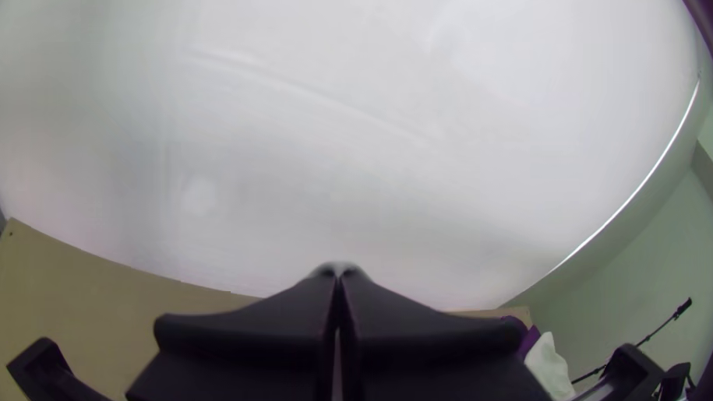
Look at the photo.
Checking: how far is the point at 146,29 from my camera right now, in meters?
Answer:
0.176
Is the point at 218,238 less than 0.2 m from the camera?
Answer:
No.
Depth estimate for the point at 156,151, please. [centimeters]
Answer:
27.9
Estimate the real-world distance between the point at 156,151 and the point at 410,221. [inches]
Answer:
16.2
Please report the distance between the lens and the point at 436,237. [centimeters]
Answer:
50.4
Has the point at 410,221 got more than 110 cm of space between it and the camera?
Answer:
No.
